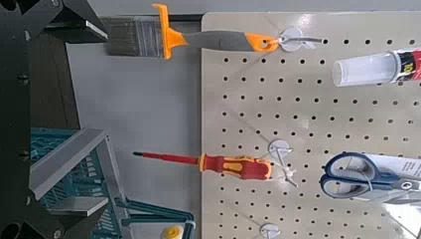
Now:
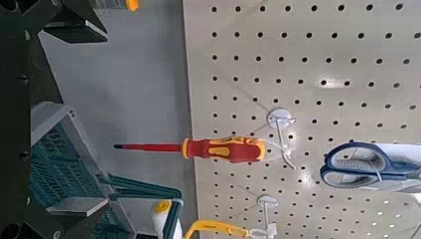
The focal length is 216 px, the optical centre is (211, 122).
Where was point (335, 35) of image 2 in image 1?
[319, 81]
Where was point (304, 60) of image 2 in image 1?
[297, 99]
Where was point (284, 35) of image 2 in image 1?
[281, 80]
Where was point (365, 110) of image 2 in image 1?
[349, 140]
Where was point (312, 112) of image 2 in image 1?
[306, 142]
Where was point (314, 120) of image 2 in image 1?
[308, 150]
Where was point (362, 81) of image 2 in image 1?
[344, 117]
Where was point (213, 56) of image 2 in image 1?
[224, 95]
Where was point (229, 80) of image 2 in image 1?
[237, 115]
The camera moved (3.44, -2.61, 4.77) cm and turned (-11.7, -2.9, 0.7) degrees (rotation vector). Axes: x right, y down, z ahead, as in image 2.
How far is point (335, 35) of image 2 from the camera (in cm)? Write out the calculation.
In image 1: (319, 81)
Lens distortion: small
With the camera's turn undone = (319, 81) rotated by (11.7, 2.9, -0.7) degrees = (340, 29)
Parallax in y = 29 - 35 = -6 px, too small to triangulate
Estimated depth ~ 25.5 cm
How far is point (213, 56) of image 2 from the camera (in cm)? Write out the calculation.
In image 1: (224, 95)
Lens distortion: small
With the camera's turn undone = (224, 95) rotated by (11.7, 2.9, -0.7) degrees = (235, 48)
Parallax in x = 235 - 213 = 22 px
Pixels from centre = 235 - 211 = 24 px
Depth = (focal length * move right - pixels from centre * move ahead) / parallax = (216 * 3.44 - 24 * 4.77) / 22 = (743.04 - 114.48) / 22 = 628.56 / 22 = 28.6 cm
